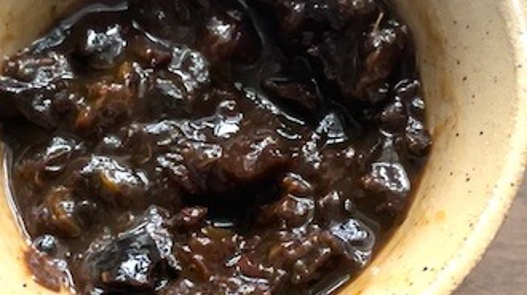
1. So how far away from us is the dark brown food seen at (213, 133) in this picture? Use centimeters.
28.8 centimeters
